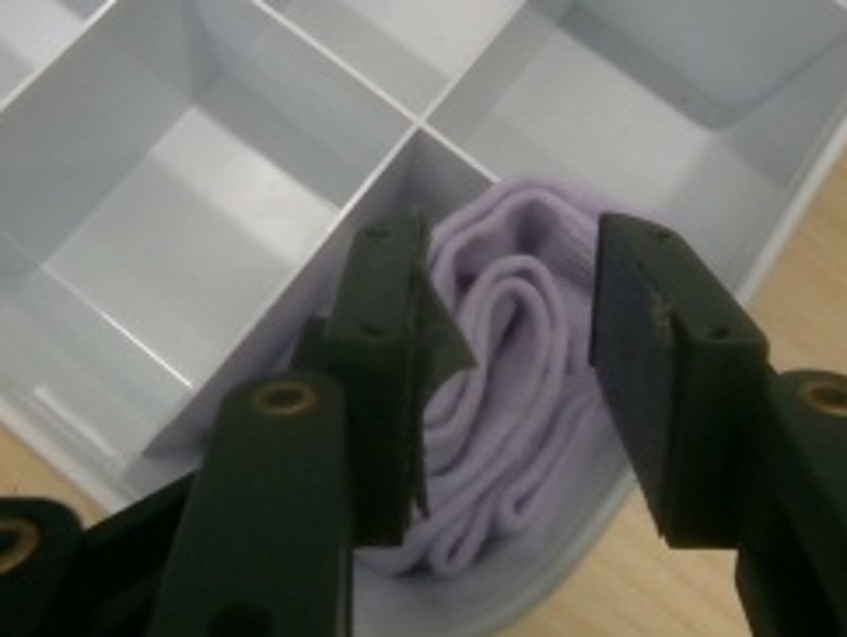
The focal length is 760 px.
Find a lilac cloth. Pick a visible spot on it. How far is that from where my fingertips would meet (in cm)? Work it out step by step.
Where the fingertips would meet: pixel (499, 268), depth ~ 11.2 cm
Lilac cloth: pixel (516, 411), depth ~ 12.2 cm
Forward = object depth - fingertip depth = 12.2 - 11.2 = 1.0 cm
Right of the fingertips ~ 0.3 cm
Down from the fingertips ~ 2.4 cm
Total distance = sqrt(forward**2 + right**2 + down**2) = sqrt(1.0**2 + 0.3**2 + 2.4**2) = 2.6 cm
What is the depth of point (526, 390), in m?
0.123
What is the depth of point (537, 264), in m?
0.123
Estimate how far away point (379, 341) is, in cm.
7.3
